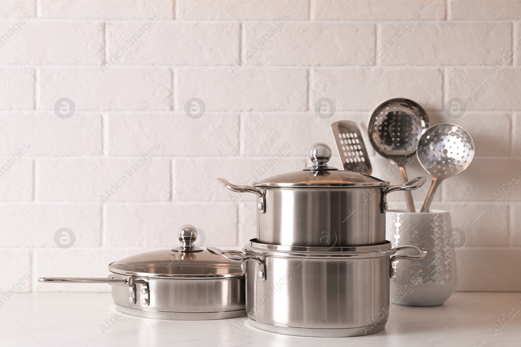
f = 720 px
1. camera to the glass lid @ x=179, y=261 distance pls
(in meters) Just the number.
1.067
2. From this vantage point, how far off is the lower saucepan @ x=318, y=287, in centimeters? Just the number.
94.8
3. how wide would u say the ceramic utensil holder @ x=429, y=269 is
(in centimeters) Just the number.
9.8
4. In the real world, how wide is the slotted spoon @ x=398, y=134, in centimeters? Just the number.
10.3
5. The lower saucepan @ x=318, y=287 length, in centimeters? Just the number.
28.7
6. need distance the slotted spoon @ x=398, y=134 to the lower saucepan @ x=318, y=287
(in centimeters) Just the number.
39.4
